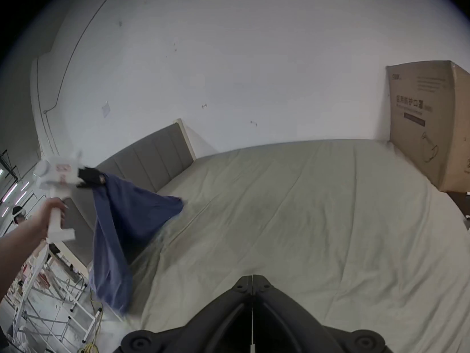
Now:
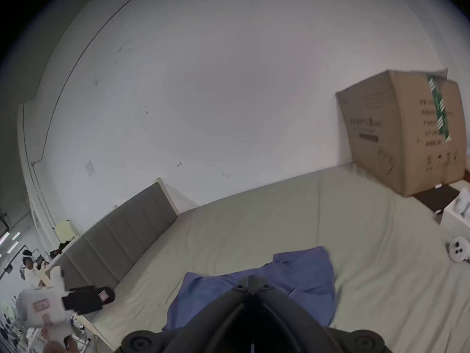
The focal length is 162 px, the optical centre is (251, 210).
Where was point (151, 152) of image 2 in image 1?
[174, 91]
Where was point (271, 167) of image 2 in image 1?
[304, 123]
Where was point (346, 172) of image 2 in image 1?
[383, 149]
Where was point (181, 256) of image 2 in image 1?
[194, 200]
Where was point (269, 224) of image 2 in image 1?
[299, 179]
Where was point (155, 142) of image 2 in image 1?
[180, 81]
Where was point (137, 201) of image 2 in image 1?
[153, 140]
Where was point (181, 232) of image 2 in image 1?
[196, 176]
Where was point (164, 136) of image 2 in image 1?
[191, 75]
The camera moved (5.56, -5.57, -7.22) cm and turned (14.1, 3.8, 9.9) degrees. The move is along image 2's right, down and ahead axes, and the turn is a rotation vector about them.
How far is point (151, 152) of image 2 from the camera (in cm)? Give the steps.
In image 1: (174, 91)
Lens distortion: too large to triangulate
Depth: about 118.1 cm
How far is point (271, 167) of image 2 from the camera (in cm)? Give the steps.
In image 1: (304, 123)
Lens distortion: too large to triangulate
Depth: about 111.7 cm
